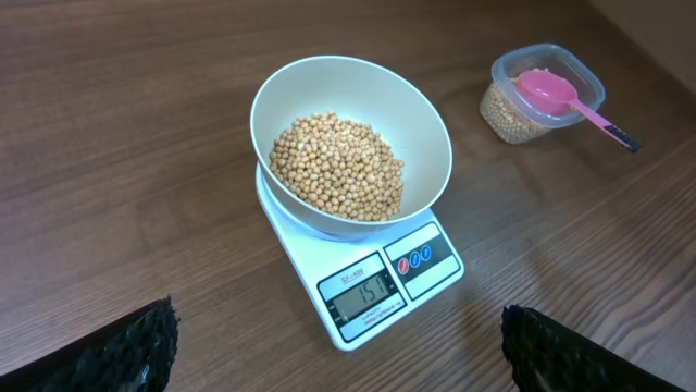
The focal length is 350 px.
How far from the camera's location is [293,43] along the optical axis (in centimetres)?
46.3

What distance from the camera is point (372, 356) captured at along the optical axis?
0.30 metres

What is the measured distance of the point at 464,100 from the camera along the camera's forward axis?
0.50 m

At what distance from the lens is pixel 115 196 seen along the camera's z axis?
0.31m

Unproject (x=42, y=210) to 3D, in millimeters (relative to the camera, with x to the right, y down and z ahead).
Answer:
(-254, 11, 290)

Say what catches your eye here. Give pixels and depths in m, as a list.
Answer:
- display (361, 294): 0.307 m

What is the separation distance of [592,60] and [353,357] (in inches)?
27.22

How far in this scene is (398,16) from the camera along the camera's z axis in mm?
556

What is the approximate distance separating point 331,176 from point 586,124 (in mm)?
469

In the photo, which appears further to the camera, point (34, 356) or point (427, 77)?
point (427, 77)

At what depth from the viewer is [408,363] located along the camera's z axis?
0.31m

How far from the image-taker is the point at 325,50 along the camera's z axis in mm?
473

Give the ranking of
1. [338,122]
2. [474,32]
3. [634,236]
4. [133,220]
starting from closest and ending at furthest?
[133,220] < [338,122] < [634,236] < [474,32]

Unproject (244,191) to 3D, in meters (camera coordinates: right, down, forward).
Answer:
(-0.102, -0.006, 0.345)

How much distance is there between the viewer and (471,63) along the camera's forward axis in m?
0.55

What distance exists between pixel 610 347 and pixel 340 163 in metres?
0.34

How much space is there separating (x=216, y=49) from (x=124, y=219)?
0.769ft

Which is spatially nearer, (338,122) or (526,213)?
(338,122)
